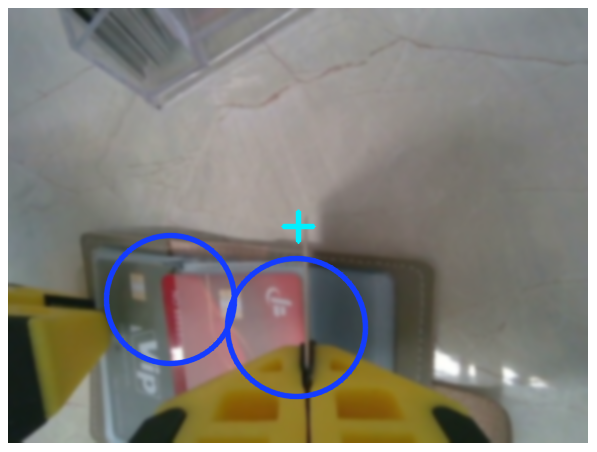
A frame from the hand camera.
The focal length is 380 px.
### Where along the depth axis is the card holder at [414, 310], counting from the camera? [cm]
Looks like 12.2 centimeters.

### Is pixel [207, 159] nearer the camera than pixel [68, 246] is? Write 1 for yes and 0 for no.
1

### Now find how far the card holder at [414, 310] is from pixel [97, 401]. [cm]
Roughly 16.0 centimeters.

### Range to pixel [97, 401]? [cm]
Roughly 18.4 centimeters from the viewpoint.

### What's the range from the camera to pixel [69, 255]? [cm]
It's about 19.1 centimeters away.

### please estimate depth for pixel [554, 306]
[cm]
Roughly 10.6 centimeters.

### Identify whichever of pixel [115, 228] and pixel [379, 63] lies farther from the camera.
I think pixel [115, 228].

